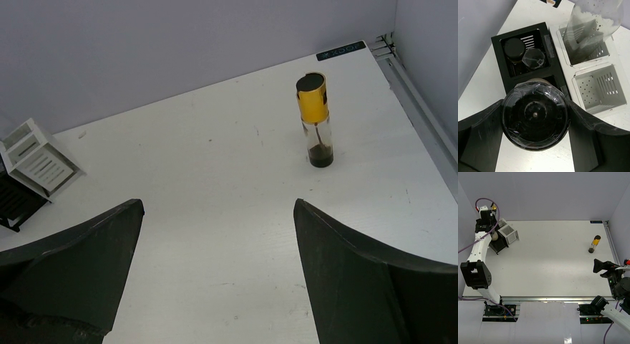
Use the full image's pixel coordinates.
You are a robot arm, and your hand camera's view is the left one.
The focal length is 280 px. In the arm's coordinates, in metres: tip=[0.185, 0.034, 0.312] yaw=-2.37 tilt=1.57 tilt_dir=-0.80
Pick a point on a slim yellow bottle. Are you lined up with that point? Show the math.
Slim yellow bottle: at (315, 118)
Where the gripper would land if it went straight down: (304, 323)
Gap right in the image ~ 0.072 m
Gap up in the image ~ 0.245 m
Image right, in the arm's axes = (cos(yaw), sin(yaw)) = (cos(-2.37), sin(-2.37)) = (-0.717, -0.697)
Image up, in the arm's axes = (-sin(yaw), cos(yaw)) = (0.697, -0.717)
Move = gap right * image right + gap up * image up = 0.072 * (-0.717, -0.697) + 0.245 * (0.697, -0.717) = (0.119, -0.226) m
Target = tip + move = (0.185, 0.034) + (0.119, -0.226) = (0.304, -0.192) m
Distance to move = sqrt(0.119**2 + (-0.226)**2) = 0.255 m
Lined up (within 0.02 m)? 0.255 >= 0.02, so no
